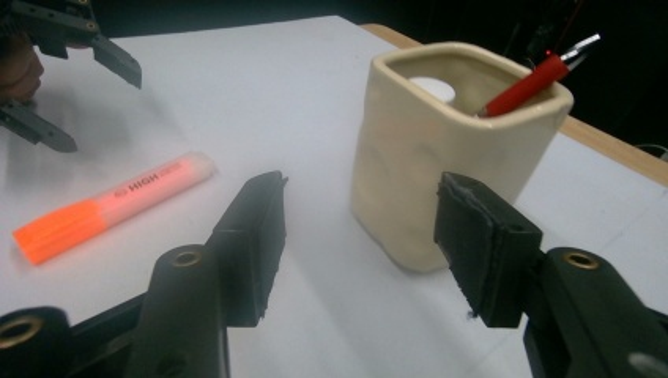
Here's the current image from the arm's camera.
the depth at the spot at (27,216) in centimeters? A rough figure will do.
22 cm
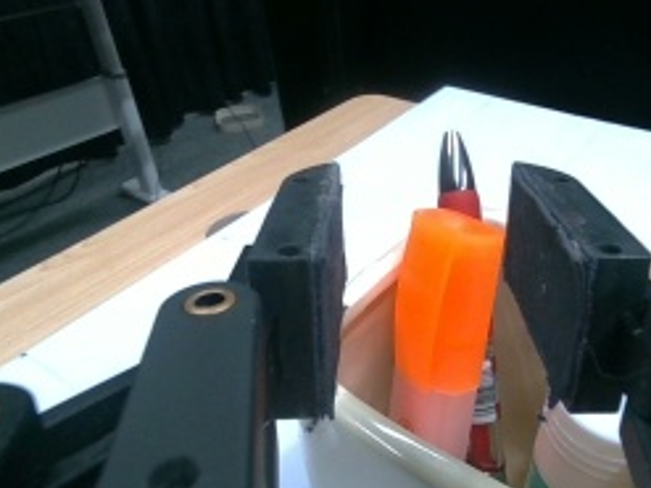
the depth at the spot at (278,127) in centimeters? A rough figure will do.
219 cm
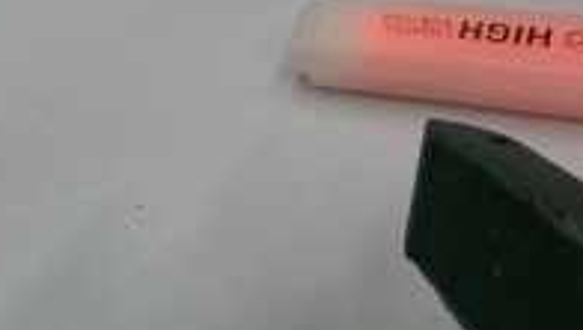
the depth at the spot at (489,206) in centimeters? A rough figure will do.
10 cm
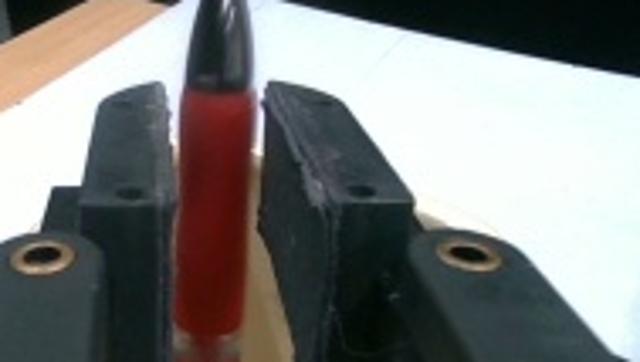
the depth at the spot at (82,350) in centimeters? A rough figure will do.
6 cm
